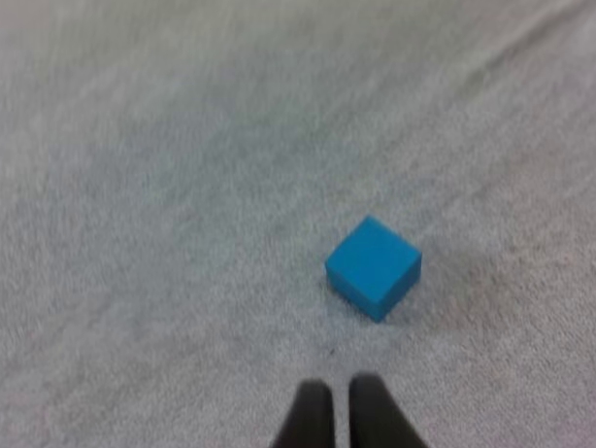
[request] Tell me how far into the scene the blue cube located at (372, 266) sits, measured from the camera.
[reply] 28.5 cm
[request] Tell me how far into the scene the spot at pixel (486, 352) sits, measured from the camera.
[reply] 28.6 cm
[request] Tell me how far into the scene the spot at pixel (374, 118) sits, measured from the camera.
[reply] 35.7 cm
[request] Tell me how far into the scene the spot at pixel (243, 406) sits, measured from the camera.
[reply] 29.7 cm
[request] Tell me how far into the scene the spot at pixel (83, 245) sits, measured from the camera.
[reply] 35.0 cm
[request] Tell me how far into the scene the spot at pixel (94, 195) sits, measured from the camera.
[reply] 36.6 cm
